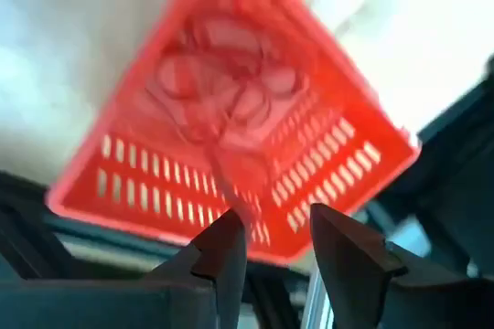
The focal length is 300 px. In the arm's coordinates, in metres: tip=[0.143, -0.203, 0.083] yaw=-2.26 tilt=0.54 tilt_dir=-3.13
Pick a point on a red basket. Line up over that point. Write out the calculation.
Red basket: at (243, 88)
Where the gripper would land: (213, 105)
Error right in the picture: about 0.019 m
Error up in the picture: about 0.007 m
Picture right, in the arm's axes = (cos(yaw), sin(yaw)) = (cos(-2.26), sin(-2.26)) = (-0.636, -0.772)
Picture up, in the arm's axes = (-sin(yaw), cos(yaw)) = (0.772, -0.636)
Move = error right * picture right + error up * picture up = 0.019 * (-0.636, -0.772) + 0.007 * (0.772, -0.636) = (-0.007, -0.019) m
Target = tip + move = (0.143, -0.203) + (-0.007, -0.019) = (0.136, -0.222) m
Distance to move = sqrt((-0.007)^2 + (-0.019)^2) = 0.02025 m
Lined up already (within 0.02 m)? 0.02025 >= 0.02, so no
